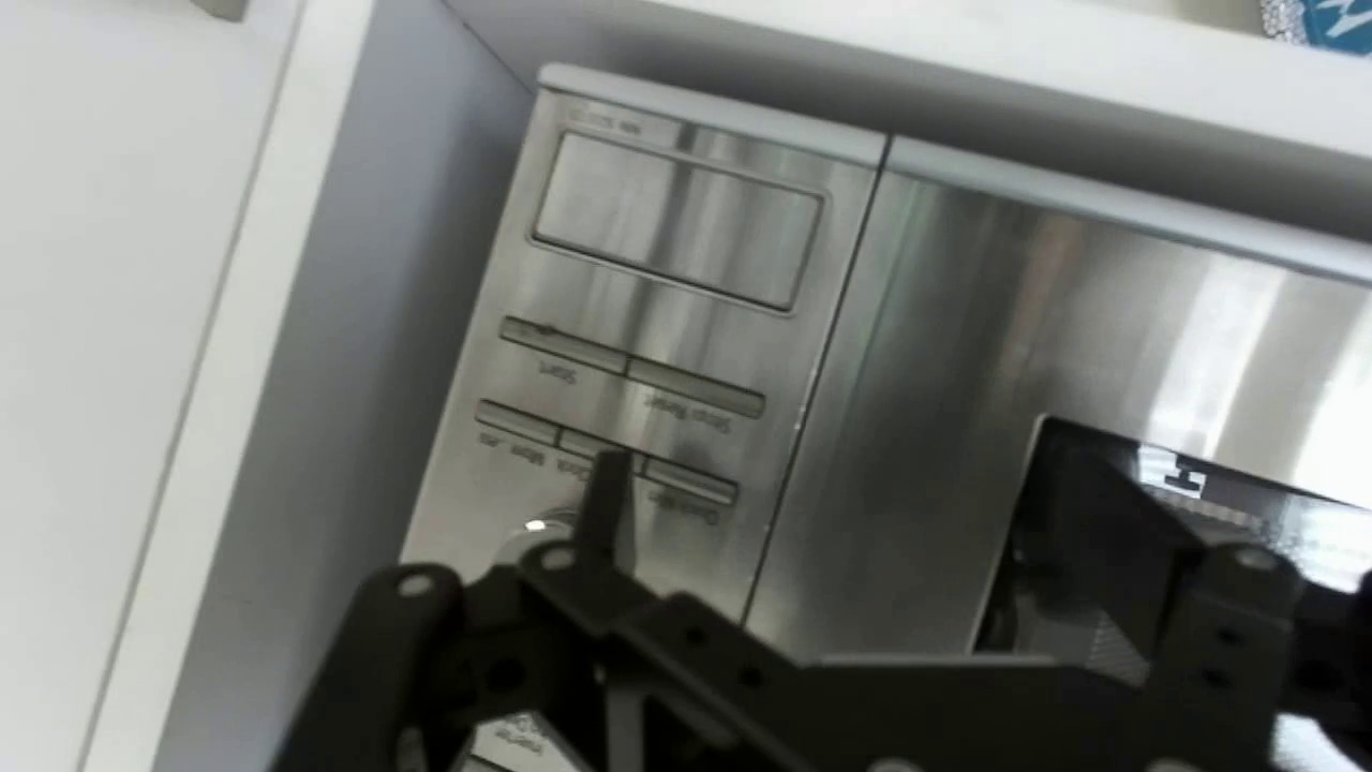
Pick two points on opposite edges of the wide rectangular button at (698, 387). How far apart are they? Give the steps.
True size ≈ 3.3 cm
Edge pixels: (630, 365), (762, 408)
Size in the image = sqrt((762 - 630)^2 + (408 - 365)^2) = 139 px
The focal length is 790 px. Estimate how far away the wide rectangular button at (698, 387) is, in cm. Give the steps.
Depth = focal length * true size / size in the image = 790 * 3.3 / 139 = 18.8 cm
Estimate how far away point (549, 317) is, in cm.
19.4
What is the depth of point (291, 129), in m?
0.196
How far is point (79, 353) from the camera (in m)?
0.206
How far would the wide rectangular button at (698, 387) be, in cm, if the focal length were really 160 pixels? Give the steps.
Depth = focal length * true size / size in the image = 160 * 3.3 / 139 = 3.8 cm
